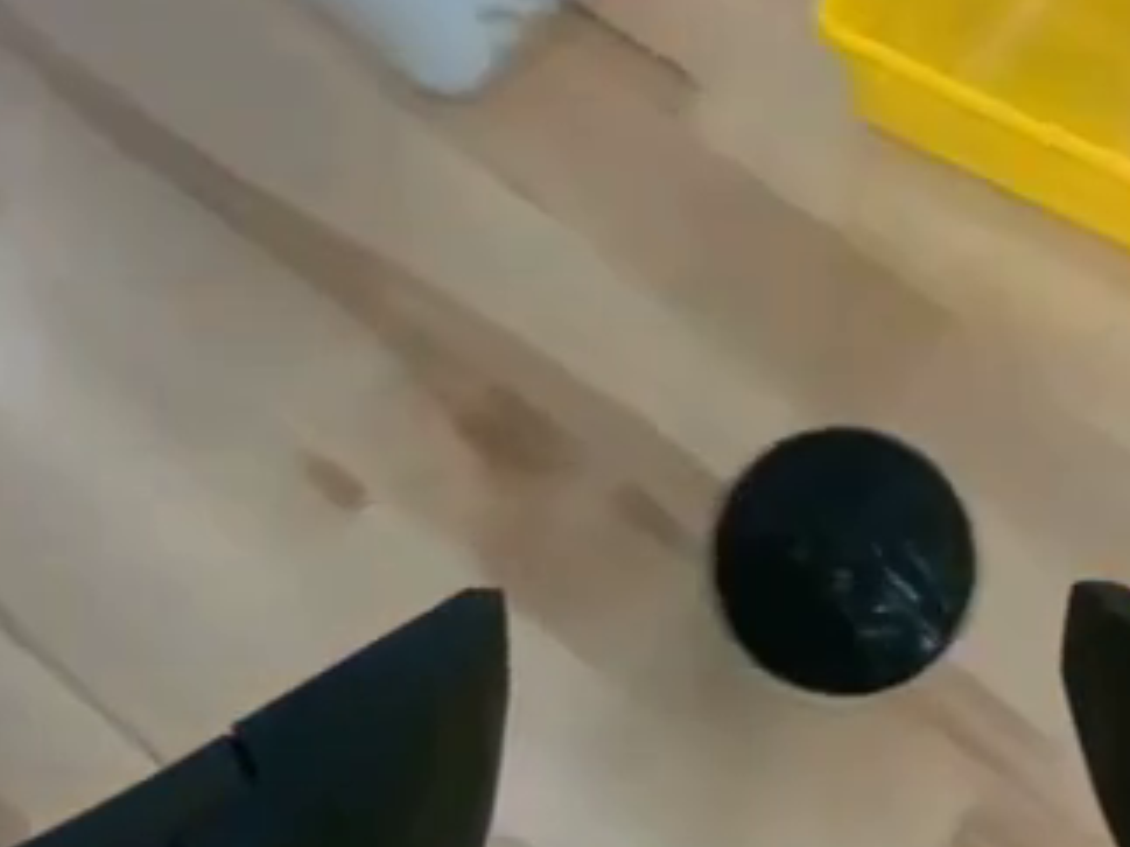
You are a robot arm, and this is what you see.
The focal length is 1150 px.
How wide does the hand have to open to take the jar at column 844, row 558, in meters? Roughly 0.04 m
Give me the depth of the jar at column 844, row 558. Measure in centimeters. Roughly 18 cm
